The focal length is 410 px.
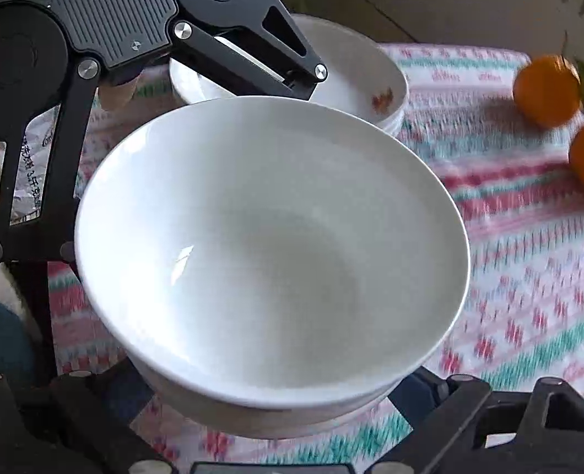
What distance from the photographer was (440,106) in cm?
36.5

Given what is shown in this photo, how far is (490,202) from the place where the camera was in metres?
0.302

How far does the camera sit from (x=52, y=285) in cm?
21.6

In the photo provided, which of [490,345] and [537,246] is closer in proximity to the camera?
[490,345]

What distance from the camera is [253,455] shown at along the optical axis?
0.599 ft

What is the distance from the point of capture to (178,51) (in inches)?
5.52

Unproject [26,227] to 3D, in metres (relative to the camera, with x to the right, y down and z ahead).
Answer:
(-0.087, -0.004, 0.115)

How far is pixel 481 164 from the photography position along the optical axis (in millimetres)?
325

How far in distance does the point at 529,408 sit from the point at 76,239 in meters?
0.107

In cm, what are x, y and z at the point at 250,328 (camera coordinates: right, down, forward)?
(-1.3, 2.8, 12.5)

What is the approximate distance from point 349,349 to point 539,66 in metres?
0.390

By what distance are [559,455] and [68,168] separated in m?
0.150

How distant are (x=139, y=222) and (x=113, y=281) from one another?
25 mm

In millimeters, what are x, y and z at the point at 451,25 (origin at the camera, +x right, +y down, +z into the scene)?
(538, -713, 1172)

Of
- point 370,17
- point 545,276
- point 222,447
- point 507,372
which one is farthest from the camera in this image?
point 370,17

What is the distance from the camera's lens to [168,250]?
5.07 inches

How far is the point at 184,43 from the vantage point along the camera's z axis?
5.38 inches

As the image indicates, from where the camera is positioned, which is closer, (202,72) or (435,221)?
(435,221)

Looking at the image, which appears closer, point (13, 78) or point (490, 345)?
point (13, 78)

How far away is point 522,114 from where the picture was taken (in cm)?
38.7

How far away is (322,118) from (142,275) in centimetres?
7.7

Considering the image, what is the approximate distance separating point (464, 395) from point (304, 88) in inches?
5.72

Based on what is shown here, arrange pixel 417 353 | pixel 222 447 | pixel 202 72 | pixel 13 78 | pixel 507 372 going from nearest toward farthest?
pixel 417 353 < pixel 13 78 < pixel 202 72 < pixel 222 447 < pixel 507 372
